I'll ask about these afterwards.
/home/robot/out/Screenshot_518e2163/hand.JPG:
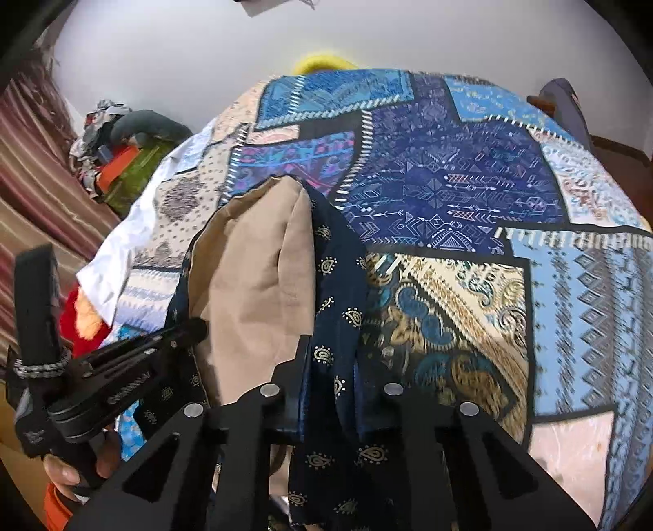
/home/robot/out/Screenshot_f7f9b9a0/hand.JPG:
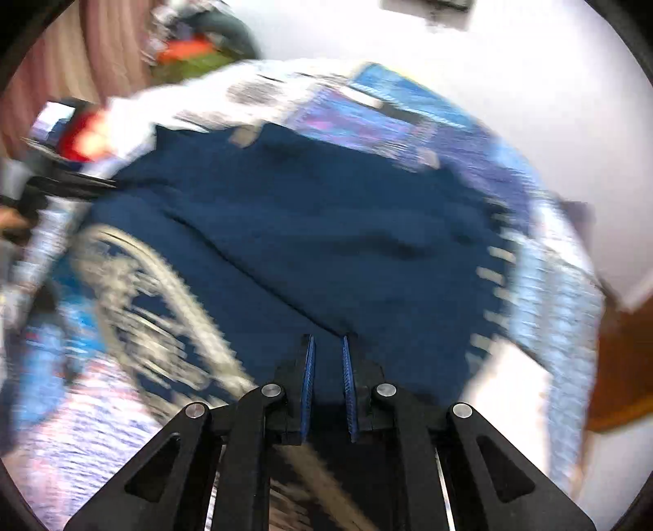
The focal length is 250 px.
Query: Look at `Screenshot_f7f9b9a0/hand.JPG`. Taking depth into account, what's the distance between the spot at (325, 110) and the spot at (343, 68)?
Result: 157 millimeters
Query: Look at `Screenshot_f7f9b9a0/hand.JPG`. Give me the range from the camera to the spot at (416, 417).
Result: 61 millimeters
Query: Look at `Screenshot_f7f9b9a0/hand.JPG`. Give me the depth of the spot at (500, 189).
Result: 254 millimeters
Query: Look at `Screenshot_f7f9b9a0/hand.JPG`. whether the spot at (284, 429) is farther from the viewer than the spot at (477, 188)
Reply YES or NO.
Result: NO
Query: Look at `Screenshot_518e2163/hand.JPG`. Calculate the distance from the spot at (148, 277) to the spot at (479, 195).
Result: 470 millimeters
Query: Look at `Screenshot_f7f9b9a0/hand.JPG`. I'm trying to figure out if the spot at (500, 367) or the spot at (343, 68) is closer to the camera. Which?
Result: the spot at (500, 367)
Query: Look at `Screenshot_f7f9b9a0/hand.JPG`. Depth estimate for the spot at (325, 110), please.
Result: 368 millimeters
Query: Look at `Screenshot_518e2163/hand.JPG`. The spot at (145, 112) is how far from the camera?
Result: 893 millimeters
